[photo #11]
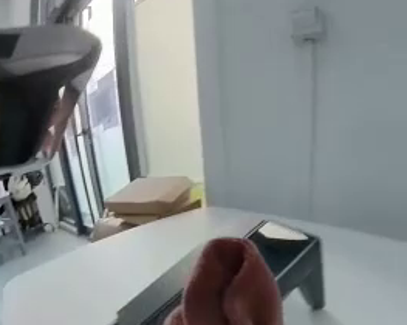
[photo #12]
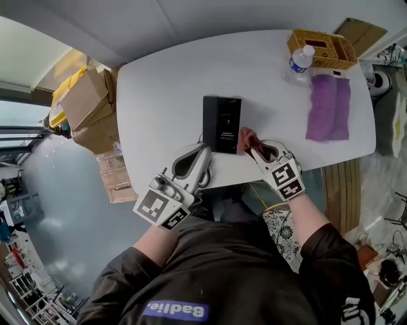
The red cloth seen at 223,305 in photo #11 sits 8.6cm from the camera.
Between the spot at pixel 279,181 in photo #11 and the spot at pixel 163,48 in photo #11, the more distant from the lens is the spot at pixel 163,48 in photo #11.
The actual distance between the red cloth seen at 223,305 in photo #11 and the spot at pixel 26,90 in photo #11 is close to 18.9cm.
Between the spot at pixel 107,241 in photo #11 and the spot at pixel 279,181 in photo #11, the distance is 49.1cm.
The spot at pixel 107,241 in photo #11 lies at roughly 52.1cm from the camera.
